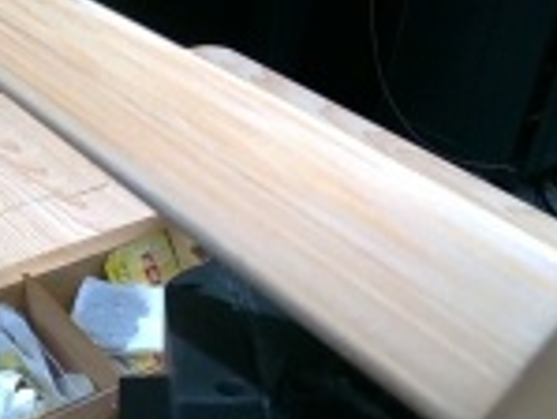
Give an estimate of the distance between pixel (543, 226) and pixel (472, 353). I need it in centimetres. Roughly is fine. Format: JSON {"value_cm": 50}
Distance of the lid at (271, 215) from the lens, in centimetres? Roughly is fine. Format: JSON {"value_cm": 7}
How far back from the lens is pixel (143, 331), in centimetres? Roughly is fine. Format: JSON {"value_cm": 31}
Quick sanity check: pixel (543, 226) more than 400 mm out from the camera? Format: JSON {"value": true}
